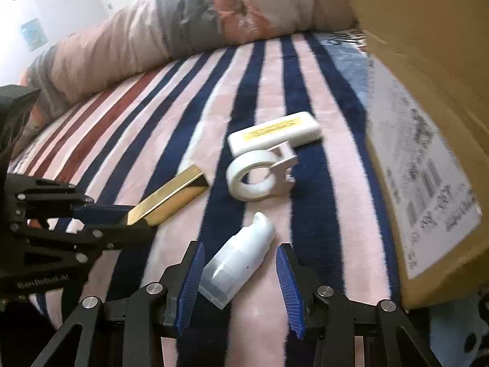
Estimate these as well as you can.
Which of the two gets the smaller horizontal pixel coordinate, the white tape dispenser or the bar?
The bar
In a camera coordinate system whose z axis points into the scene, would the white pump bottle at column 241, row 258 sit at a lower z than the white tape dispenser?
Yes
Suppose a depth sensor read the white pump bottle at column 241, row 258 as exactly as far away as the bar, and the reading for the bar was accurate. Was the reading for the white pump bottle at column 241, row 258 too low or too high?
Too high
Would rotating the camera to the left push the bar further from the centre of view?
No
